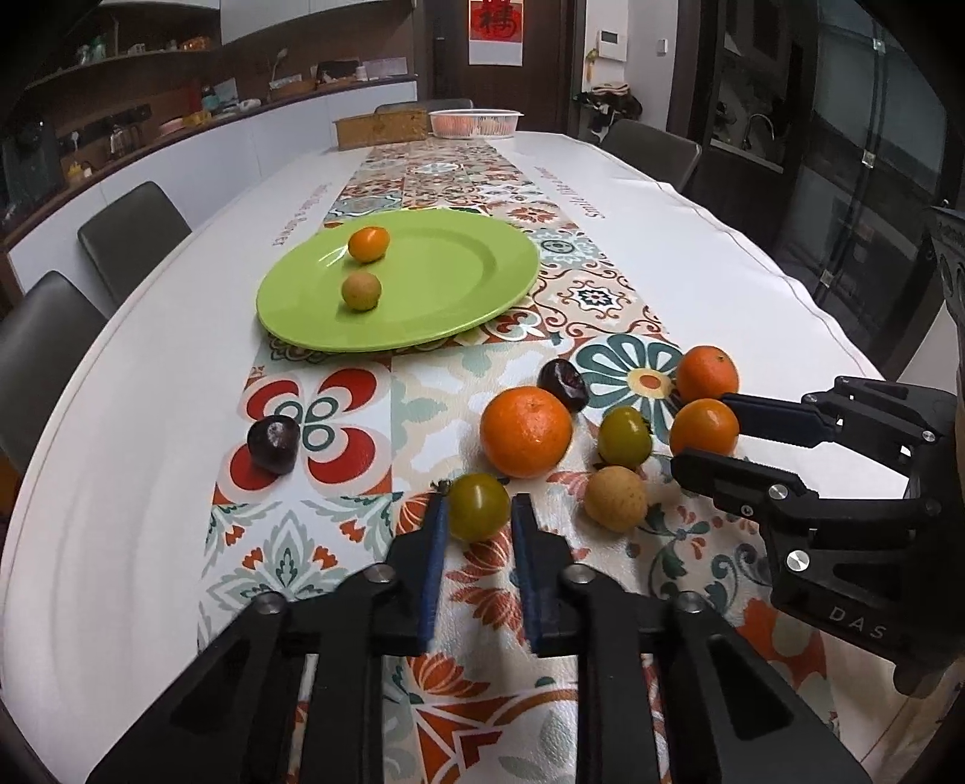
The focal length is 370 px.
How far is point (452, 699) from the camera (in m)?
0.103
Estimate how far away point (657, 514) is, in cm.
15.1
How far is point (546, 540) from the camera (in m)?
0.094
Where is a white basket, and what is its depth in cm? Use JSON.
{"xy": [477, 122], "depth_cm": 76.4}
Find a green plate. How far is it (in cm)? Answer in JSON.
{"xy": [459, 302], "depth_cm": 23.8}
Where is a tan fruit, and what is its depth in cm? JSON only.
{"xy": [360, 291], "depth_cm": 22.6}
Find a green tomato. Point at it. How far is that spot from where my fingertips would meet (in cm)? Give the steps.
Where the fingertips would meet: at (477, 506), depth ≈ 13.1 cm
Green tomato: at (480, 505), depth ≈ 13.2 cm
Ahead = object depth - fingertip depth = 13.2 - 13.1 = 0.1 cm
Right of the fingertips ≈ 0.1 cm
Down from the fingertips ≈ 0.0 cm
Distance = √(ahead² + right² + down²) = √(0.1² + 0.1² + 0.0²) = 0.1 cm
